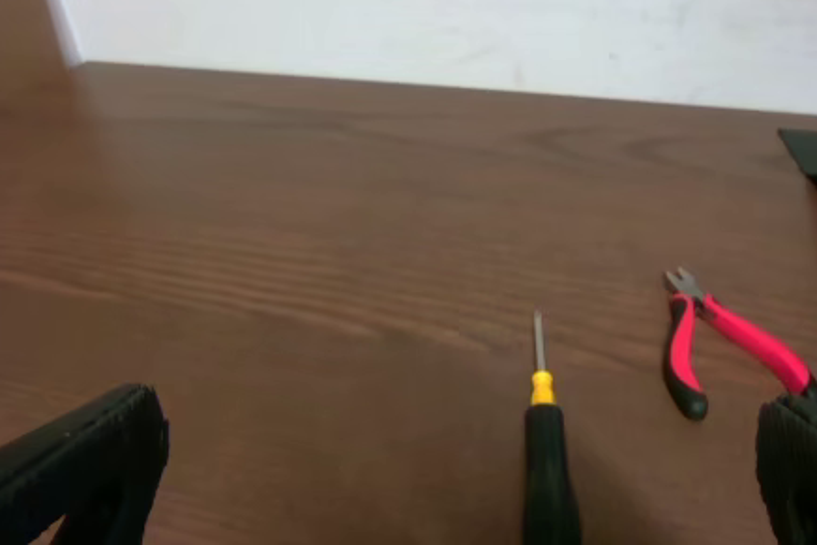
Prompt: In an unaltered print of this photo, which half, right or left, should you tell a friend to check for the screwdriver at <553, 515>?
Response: Right.

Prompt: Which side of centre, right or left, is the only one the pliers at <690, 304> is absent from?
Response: Left.

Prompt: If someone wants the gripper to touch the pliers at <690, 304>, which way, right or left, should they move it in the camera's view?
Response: Right.

